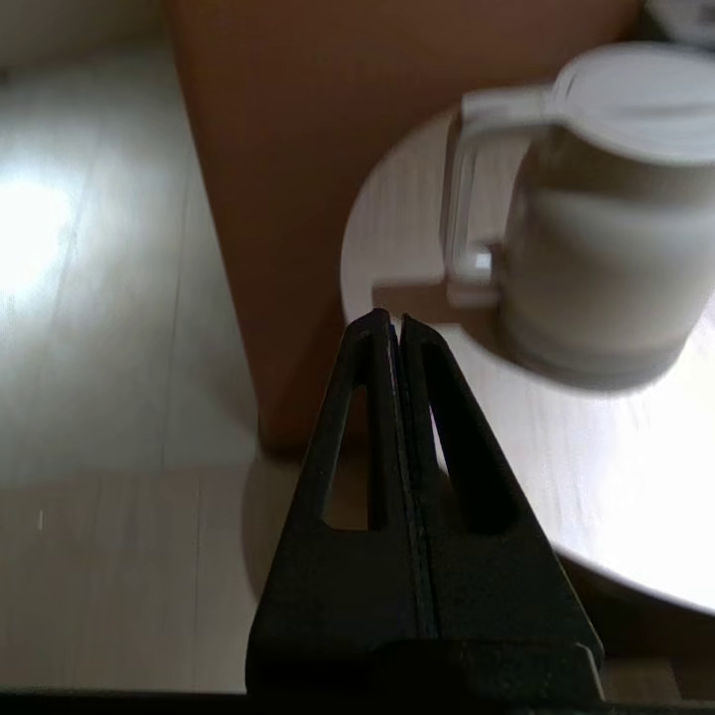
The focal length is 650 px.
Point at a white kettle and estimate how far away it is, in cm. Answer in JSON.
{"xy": [653, 120], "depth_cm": 34.6}
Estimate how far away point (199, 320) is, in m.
1.437
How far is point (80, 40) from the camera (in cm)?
230.8
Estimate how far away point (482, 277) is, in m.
0.449
